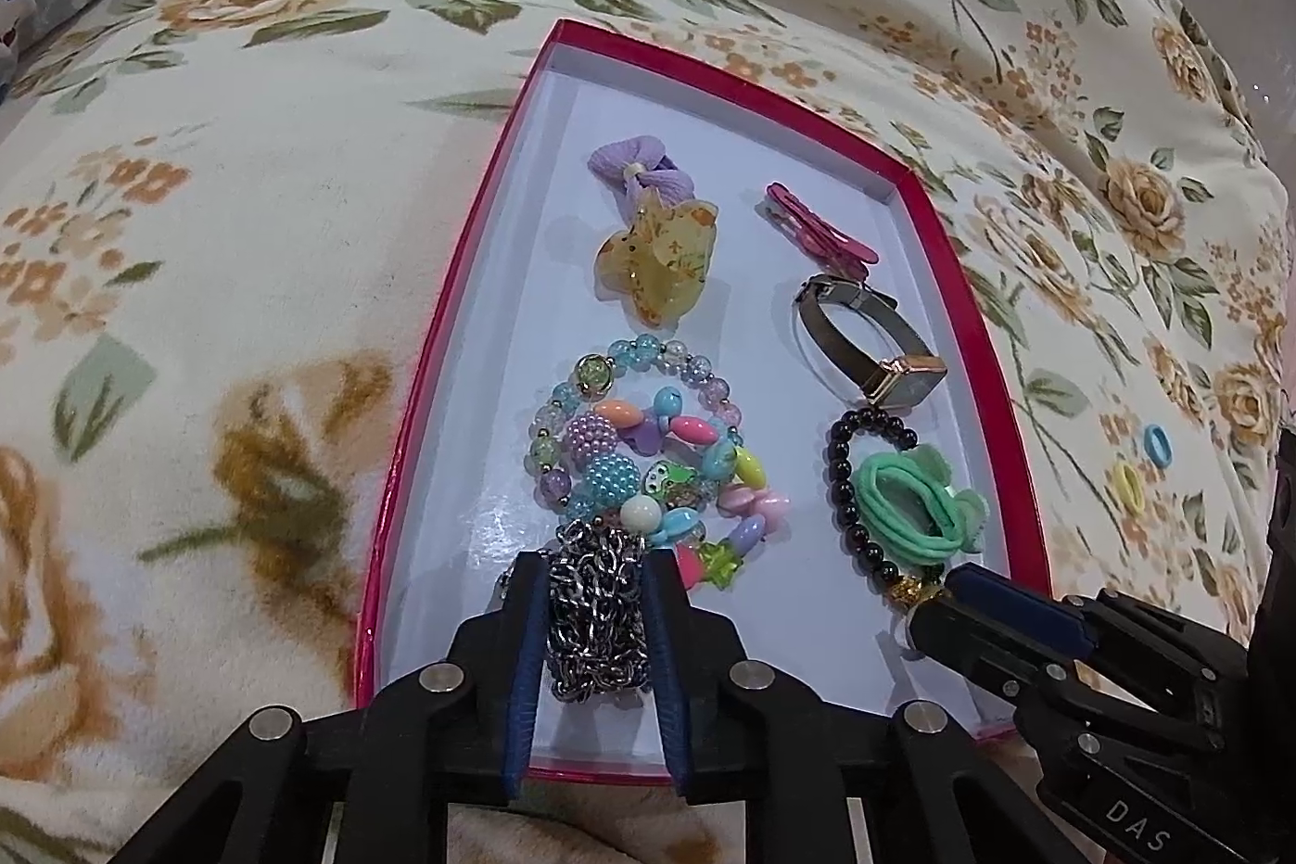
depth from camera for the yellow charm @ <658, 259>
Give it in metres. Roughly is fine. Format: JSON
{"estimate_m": 0.17}
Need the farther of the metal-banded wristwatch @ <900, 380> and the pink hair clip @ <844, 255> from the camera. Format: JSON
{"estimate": "pink hair clip"}
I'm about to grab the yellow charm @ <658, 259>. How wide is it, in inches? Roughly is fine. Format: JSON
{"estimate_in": 1}
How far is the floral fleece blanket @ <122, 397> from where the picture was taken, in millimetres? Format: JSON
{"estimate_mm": 137}
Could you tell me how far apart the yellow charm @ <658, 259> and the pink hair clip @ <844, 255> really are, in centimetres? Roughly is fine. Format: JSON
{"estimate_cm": 11}
